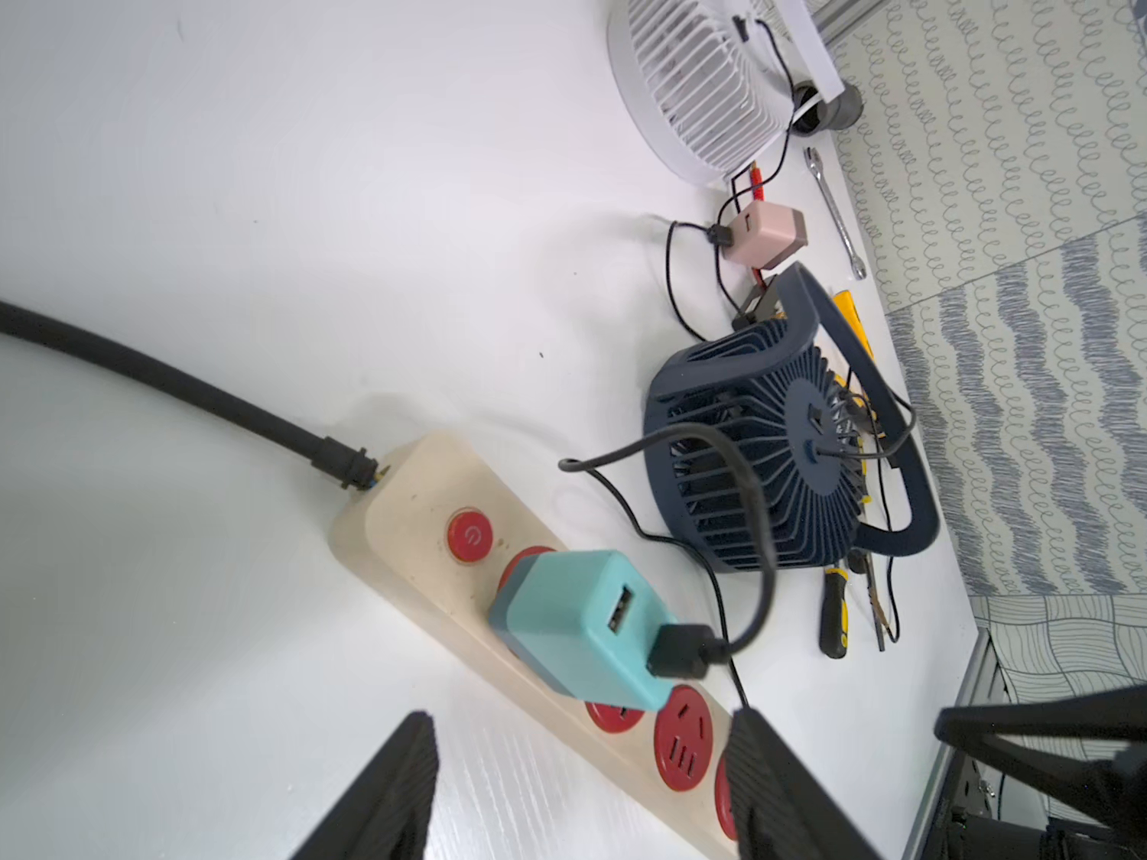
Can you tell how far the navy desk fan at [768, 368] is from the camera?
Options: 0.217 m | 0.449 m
0.217 m
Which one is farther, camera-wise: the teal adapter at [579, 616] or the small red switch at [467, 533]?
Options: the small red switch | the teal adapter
the small red switch
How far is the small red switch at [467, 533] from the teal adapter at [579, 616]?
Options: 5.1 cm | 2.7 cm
5.1 cm
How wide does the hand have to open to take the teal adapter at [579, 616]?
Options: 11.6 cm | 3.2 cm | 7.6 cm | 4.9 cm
4.9 cm
